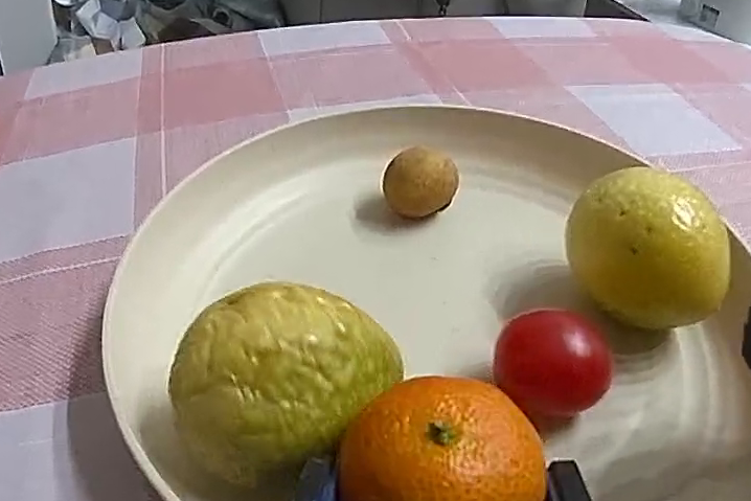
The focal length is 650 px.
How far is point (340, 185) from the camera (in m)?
0.232
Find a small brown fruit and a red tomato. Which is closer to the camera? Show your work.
Small brown fruit: pixel (419, 182), depth ~ 21.7 cm
Red tomato: pixel (552, 363), depth ~ 15.6 cm
Comparison: 15.6 < 21.7
Closer: red tomato
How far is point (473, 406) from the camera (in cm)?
11.3
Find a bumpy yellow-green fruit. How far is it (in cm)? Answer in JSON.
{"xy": [280, 386], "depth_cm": 12.1}
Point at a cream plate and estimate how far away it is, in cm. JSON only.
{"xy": [292, 207], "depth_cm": 22.0}
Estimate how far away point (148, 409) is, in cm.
14.1
